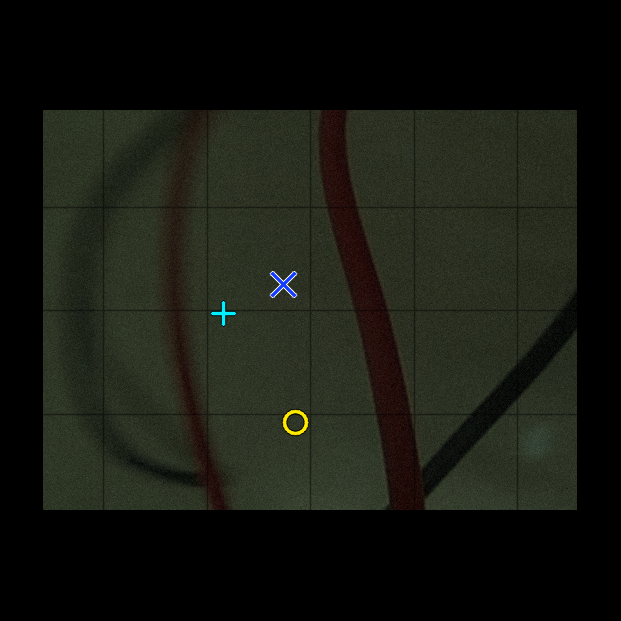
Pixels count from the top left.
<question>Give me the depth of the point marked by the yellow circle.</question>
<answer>18.3 cm</answer>
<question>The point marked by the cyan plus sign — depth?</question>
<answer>19.0 cm</answer>
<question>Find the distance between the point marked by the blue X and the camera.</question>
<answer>18.2 cm</answer>
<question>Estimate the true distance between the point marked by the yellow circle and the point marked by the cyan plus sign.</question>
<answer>3.0 cm</answer>
